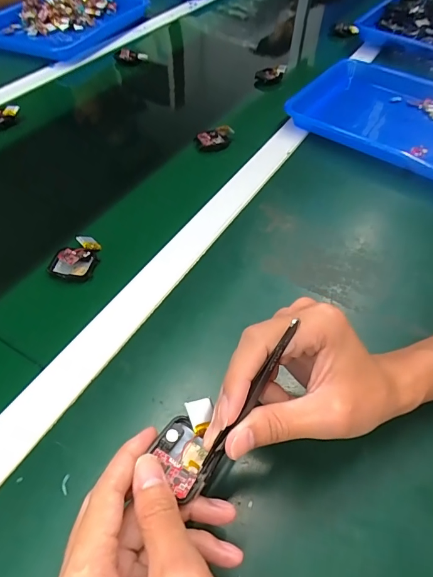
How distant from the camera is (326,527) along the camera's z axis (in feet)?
0.853

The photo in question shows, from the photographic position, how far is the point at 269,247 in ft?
1.388

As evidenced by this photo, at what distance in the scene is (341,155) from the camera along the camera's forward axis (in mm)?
546

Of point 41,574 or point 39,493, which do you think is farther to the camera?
point 39,493

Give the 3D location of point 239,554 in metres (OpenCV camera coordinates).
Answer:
(0.012, 0.144, 0.207)

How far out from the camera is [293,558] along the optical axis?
0.249 metres

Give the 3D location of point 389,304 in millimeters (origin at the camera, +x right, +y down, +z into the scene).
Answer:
(170, 16, 374)

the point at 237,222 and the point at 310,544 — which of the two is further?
the point at 237,222

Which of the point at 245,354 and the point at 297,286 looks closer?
the point at 245,354

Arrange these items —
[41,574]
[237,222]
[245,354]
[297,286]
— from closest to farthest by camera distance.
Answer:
[245,354], [41,574], [297,286], [237,222]

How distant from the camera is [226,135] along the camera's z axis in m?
0.542

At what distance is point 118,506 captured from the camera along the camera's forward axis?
0.191m

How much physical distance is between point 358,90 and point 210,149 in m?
0.336

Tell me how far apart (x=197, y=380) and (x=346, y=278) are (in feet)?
0.625

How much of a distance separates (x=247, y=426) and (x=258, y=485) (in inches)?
3.58

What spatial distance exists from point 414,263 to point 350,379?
0.827 ft

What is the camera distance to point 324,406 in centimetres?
21.6

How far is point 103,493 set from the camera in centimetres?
19.2

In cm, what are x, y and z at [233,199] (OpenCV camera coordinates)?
(2.1, -10.8, 46.1)

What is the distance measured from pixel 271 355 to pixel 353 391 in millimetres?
55

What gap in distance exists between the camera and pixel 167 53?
194.9 centimetres

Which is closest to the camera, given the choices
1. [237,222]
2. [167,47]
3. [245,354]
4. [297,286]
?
[245,354]

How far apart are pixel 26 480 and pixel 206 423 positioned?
142 millimetres
